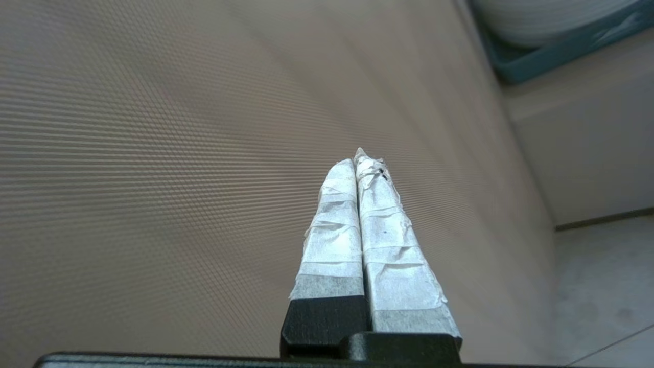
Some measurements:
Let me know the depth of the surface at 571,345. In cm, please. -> 61.7 cm.
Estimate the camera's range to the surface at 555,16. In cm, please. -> 41.5 cm.
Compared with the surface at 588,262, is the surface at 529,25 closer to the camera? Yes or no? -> Yes.
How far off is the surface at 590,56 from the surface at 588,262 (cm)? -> 43.9 cm.
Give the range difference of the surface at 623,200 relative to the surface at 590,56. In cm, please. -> 17.5 cm.
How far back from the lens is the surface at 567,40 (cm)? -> 43.2 cm.
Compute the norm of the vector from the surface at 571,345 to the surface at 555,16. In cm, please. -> 58.1 cm.
